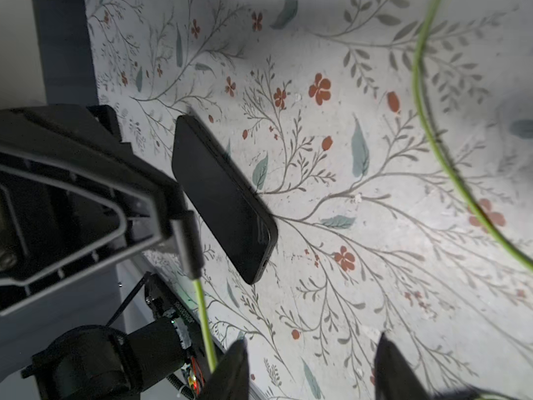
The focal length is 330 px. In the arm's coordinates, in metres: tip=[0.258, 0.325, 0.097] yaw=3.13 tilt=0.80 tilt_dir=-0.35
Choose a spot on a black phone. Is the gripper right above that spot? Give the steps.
Black phone: pixel (237, 217)
Spot straight below the gripper: (445, 258)
Offset right in the picture ≈ -0.164 m
Offset up in the picture ≈ -0.022 m (measured parallel to the ground, though from here the point appears above the landing spot)
Picture right, in the arm's axes = (cos(yaw), sin(yaw)) = (cos(3.13), sin(3.13)) = (-1.000, 0.012)
Picture up, in the arm's axes = (-sin(yaw), cos(yaw)) = (-0.012, -1.000)
Move = offset right × picture right + offset up × picture up = -0.164 × (-1.000, 0.012) + (-0.022) × (-0.012, -1.000) = (0.164, 0.020) m
Target = tip + move = (0.258, 0.325) + (0.164, 0.020) = (0.422, 0.345) m
Distance to move = √(0.164² + 0.020²) = 0.165 m
Lined up (within 0.02 m)? 0.165 ≥ 0.02, so no
